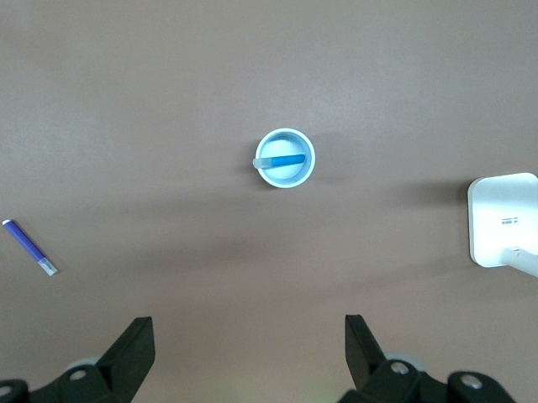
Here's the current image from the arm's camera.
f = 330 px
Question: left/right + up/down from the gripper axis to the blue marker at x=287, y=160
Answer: 1.7 in to the right / 3.4 in up

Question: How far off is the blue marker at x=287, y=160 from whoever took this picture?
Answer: 21.6 in

